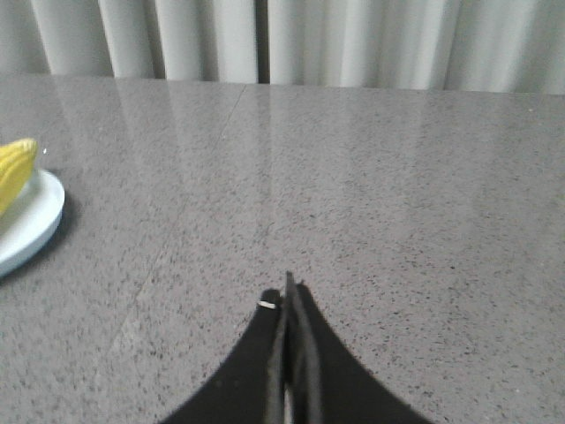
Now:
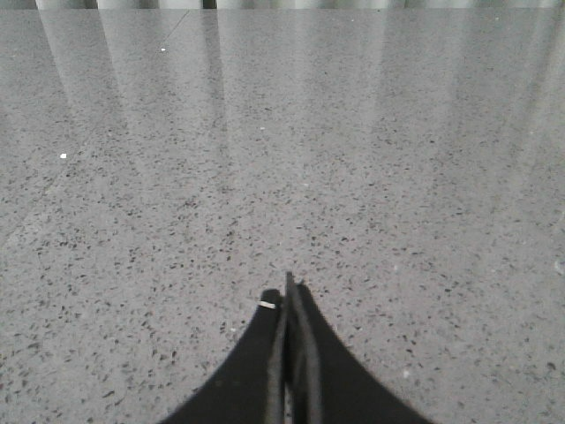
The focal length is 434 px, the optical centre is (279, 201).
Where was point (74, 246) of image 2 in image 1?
[161, 356]
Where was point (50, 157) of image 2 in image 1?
[138, 260]
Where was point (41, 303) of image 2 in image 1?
[140, 409]
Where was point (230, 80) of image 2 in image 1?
[281, 178]
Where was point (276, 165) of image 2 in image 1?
[317, 282]
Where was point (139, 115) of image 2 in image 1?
[206, 216]
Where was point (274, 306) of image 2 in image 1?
on the gripper
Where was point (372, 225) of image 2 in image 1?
[392, 356]
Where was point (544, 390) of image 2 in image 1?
out of view
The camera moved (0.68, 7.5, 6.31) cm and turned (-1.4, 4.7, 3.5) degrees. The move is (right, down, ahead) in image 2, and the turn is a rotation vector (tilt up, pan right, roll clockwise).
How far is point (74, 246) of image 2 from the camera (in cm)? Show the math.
In image 1: (161, 356)
Lens distortion: small
Corrected for the turn = (161, 356) rotated by (1.4, -4.7, -3.5) degrees = (133, 356)
Parallax in y = 356 - 246 = 110 px
Pixels from centre = 356 - 201 = 155 px
Depth = (focal length * move down - pixels from centre * move ahead) / parallax = (434 * 7.5 - 155 * 6.31) / 110 = (3255 - 978.05) / 110 = 2276.95 / 110 = 20.7 cm
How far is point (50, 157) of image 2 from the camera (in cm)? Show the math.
In image 1: (138, 260)
Lens distortion: small
Corrected for the turn = (138, 260) rotated by (1.4, -4.7, -3.5) degrees = (102, 261)
Parallax in y = 261 - 157 = 104 px
Pixels from centre = 261 - 201 = 60 px
Depth = (focal length * move down - pixels from centre * move ahead) / parallax = (434 * 7.5 - 60 * 6.31) / 104 = (3255 - 378.6) / 104 = 2876.4 / 104 = 27.7 cm
